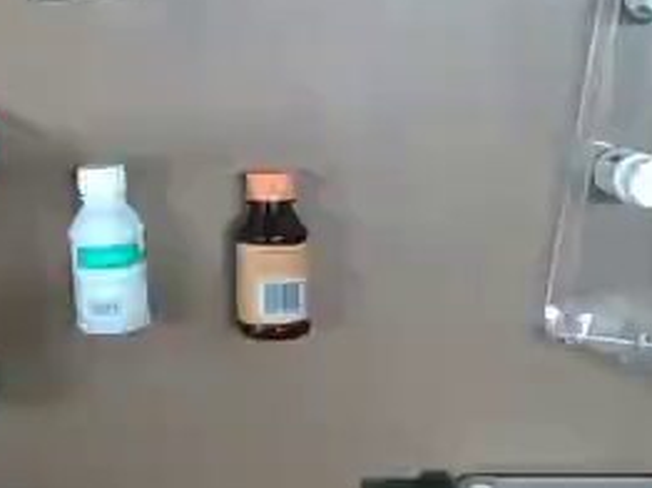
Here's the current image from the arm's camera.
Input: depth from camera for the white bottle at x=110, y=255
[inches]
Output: 21.8 inches
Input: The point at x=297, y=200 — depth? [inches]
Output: 23.5 inches
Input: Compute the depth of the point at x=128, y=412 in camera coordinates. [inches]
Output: 24.3 inches
